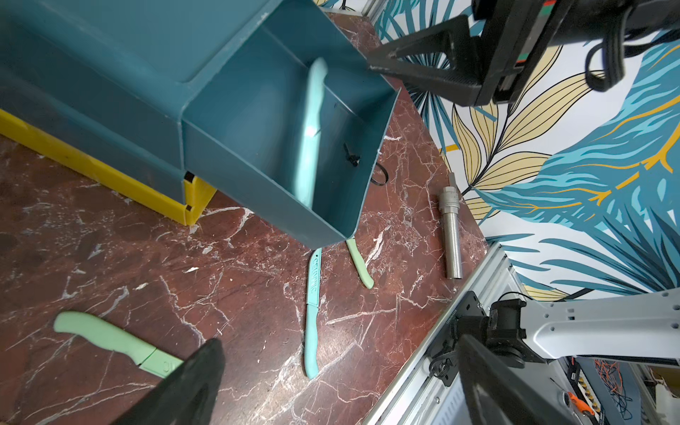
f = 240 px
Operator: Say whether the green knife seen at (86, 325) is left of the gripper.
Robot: yes
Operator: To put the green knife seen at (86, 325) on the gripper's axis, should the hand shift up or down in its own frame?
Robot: down
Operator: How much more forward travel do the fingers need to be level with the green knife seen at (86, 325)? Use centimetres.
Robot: about 9.8 cm
